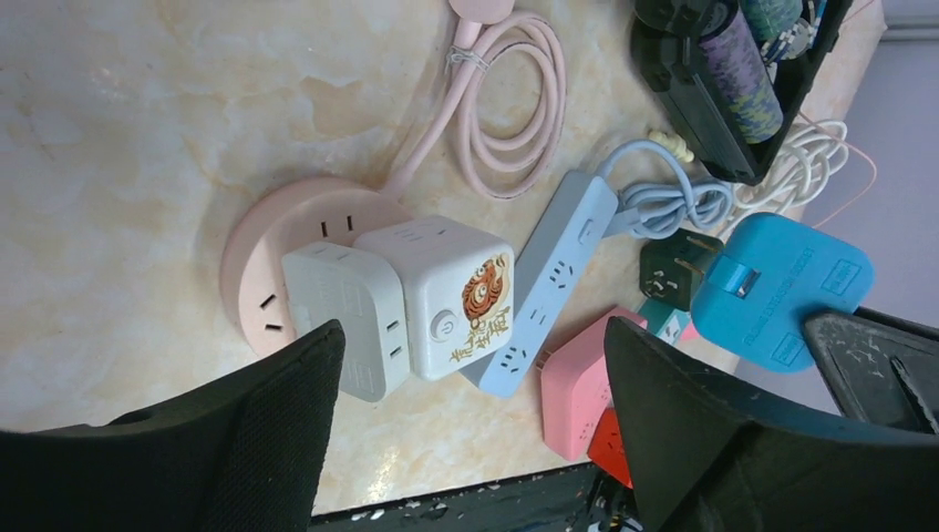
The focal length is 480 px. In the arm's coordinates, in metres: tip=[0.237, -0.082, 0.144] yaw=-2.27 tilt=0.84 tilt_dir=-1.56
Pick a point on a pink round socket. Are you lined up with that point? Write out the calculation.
Pink round socket: pixel (327, 210)
Where the gripper would land if lowered straight down: (392, 280)
Offset right in the image ≈ -0.001 m
Offset up in the image ≈ 0.017 m
Image right, in the arm's axes = (cos(yaw), sin(yaw)) = (cos(-2.27), sin(-2.27)) = (-0.644, -0.765)
Image up, in the arm's axes = (-sin(yaw), cos(yaw)) = (0.765, -0.644)
Move = offset right × image right + offset up × image up = -0.001 × (-0.644, -0.765) + 0.017 × (0.765, -0.644) = (0.014, -0.010) m
New position = tip + move = (0.237, -0.082) + (0.014, -0.010) = (0.251, -0.092) m
Length of the move = √(0.014² + (-0.010)²) = 0.017 m
Lined up (within 0.02 m)? 0.017 < 0.02, so yes
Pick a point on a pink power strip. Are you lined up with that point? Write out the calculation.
Pink power strip: pixel (575, 381)
Where the gripper would land if lowered straight down: (392, 280)
Offset right in the image ≈ 0.183 m
Offset up in the image ≈ -0.151 m
Image right, in the arm's axes = (cos(yaw), sin(yaw)) = (cos(-2.27), sin(-2.27)) = (-0.644, -0.765)
Image up, in the arm's axes = (-sin(yaw), cos(yaw)) = (0.765, -0.644)
Move = offset right × image right + offset up × image up = 0.183 × (-0.644, -0.765) + (-0.151) × (0.765, -0.644) = (-0.233, -0.043) m
New position = tip + move = (0.237, -0.082) + (-0.233, -0.043) = (0.004, -0.125) m
Length of the move = √((-0.233)² + (-0.043)²) = 0.237 m
Lined up (within 0.02 m)? 0.237 ≥ 0.02, so no
